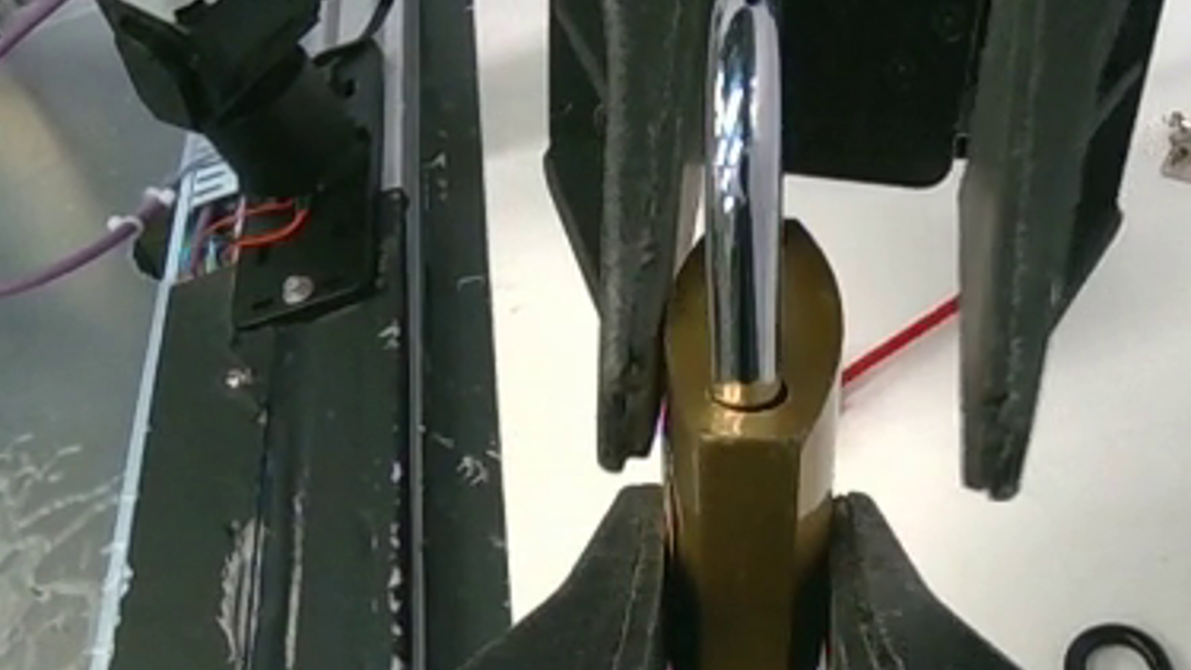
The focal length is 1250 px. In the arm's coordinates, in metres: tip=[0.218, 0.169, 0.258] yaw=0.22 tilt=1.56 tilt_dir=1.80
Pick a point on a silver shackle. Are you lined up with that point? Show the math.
Silver shackle: pixel (741, 173)
Spot straight below the gripper: (755, 518)
Offset right in the image: about 0.013 m
Offset up in the image: about -0.003 m
Image right, in the arm's axes = (cos(yaw), sin(yaw)) = (cos(0.22), sin(0.22)) = (0.976, 0.218)
Image up, in the arm's axes = (-sin(yaw), cos(yaw)) = (-0.218, 0.976)
Move = offset right * image right + offset up * image up = 0.013 * (0.976, 0.218) + (-0.003) * (-0.218, 0.976) = (0.013, 0.000) m
New position = tip + move = (0.218, 0.169) + (0.013, 0.000) = (0.231, 0.169) m
Length of the move = sqrt(0.013^2 + 0.000^2) = 0.013 m
Lined up (within 0.02 m)? 0.013 < 0.02, so yes
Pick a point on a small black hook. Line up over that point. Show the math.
Small black hook: pixel (1087, 652)
Spot straight below the gripper: (755, 518)
Offset right in the image: about 0.042 m
Offset up in the image: about 0.094 m, ignoring height (the point only appears below the landing spot because of the viewpoint)
Image right, in the arm's axes = (cos(yaw), sin(yaw)) = (cos(0.22), sin(0.22)) = (0.976, 0.218)
Image up, in the arm's axes = (-sin(yaw), cos(yaw)) = (-0.218, 0.976)
Move = offset right * image right + offset up * image up = 0.042 * (0.976, 0.218) + 0.094 * (-0.218, 0.976) = (0.021, 0.101) m
New position = tip + move = (0.218, 0.169) + (0.021, 0.101) = (0.239, 0.270) m
Length of the move = sqrt(0.021^2 + 0.101^2) = 0.103 m
Lined up before moving (within 0.02 m)? 0.103 >= 0.02, so no
